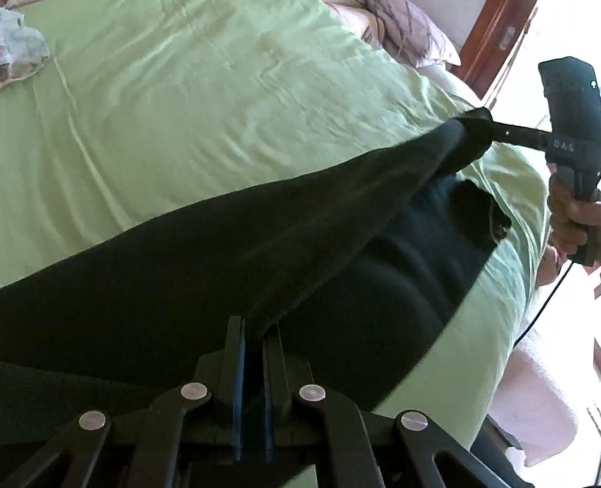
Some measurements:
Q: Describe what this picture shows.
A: A black gripper pinches a dark cloth lying on a bed with a light green sheet, while a hand on the right holds another black device that grips the cloth's far end.
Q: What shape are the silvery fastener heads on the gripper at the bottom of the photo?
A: They are round.
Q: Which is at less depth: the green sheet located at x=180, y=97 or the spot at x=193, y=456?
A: Closer: the spot at x=193, y=456
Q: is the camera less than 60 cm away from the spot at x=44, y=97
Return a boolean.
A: True
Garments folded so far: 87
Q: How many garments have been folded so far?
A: 87 garments have been folded so far.
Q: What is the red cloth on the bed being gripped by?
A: The cloth being gripped is black, not red, and a black gripper is holding it.
